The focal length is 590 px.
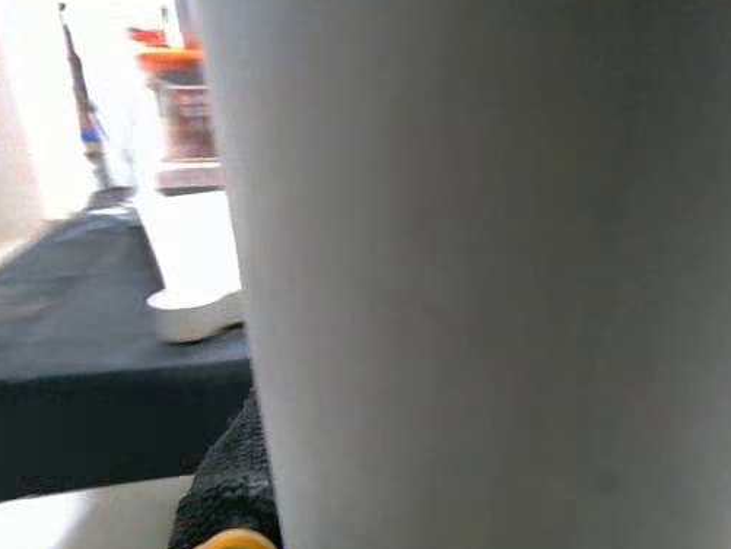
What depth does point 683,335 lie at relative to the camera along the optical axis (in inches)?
1.88

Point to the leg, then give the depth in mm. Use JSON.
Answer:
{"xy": [507, 273], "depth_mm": 48}

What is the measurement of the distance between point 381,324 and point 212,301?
1.485ft

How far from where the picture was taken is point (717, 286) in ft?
0.15

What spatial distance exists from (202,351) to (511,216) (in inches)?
18.10

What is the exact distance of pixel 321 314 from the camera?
0.06 m

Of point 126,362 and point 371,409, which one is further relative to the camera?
point 126,362

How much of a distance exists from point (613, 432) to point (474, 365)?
14 mm

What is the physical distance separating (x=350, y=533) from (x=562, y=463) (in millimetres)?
24

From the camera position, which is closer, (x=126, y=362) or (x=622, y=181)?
(x=622, y=181)

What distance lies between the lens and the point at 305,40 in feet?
0.16

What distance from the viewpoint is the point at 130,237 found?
0.87 metres

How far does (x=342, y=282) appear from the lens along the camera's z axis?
5.3 cm

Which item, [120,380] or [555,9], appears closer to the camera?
[555,9]

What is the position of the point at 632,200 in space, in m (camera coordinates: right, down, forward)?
(0.021, -0.006, 0.045)

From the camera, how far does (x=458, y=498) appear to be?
5.6 cm

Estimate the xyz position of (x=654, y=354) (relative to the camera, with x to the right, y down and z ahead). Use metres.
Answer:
(0.024, 0.007, 0.048)

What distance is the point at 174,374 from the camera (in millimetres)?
456
